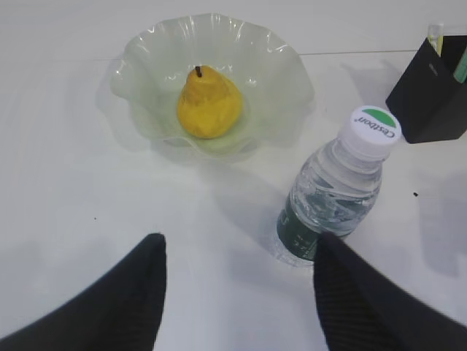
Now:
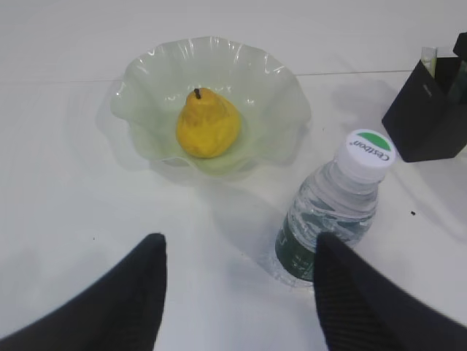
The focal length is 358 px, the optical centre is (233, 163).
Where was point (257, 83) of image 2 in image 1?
[260, 62]
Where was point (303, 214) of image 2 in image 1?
[305, 195]
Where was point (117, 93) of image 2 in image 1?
[117, 72]
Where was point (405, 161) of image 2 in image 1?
[408, 142]
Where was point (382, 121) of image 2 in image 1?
[386, 101]
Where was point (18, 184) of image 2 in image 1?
[18, 164]
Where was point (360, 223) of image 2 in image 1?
[363, 202]
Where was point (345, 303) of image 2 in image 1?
on the gripper
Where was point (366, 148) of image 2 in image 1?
[371, 125]
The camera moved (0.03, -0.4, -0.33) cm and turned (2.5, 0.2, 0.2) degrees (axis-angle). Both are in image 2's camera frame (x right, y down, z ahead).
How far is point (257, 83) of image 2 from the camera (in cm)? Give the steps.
Same point in image 1: (260, 62)
Lens distortion: small
With the camera's turn undone = (260, 62) rotated by (-2.5, -0.2, -0.2) degrees = (258, 79)
Parallax in y = 79 − 83 = -4 px, too small to triangulate
Estimated depth ≈ 46.1 cm
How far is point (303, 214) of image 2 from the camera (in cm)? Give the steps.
Same point in image 1: (305, 195)
Lens distortion: small
With the camera's turn undone = (305, 195) rotated by (-2.5, -0.2, -0.2) degrees = (304, 211)
Parallax in y = 211 − 214 = -3 px, too small to triangulate
Estimated depth ≈ 26.5 cm
